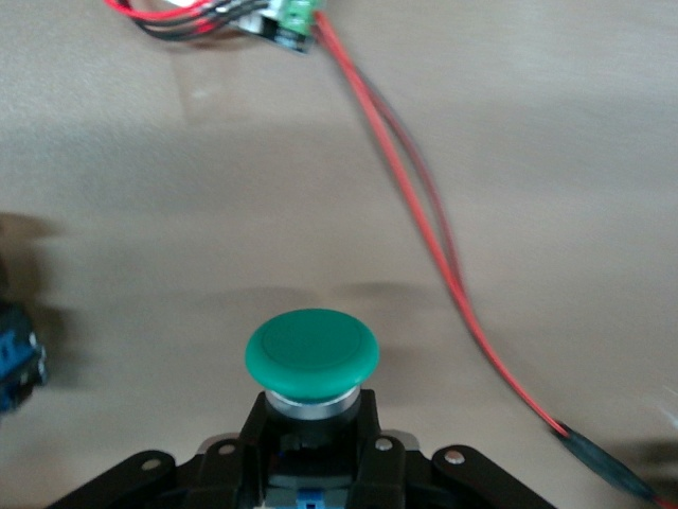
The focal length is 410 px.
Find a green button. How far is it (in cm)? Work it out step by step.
Position in the image: (309, 354)
Endpoints: (246, 354), (378, 354)
Apparent size = 378 − 246 = 132 px
Real size ≈ 4.1 cm
Depth = focal length × real size ÷ apparent size = 410 × 4.1 ÷ 132 = 12.7 cm
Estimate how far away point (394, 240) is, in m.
0.157
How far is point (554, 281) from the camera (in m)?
0.162
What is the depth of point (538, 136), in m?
0.144
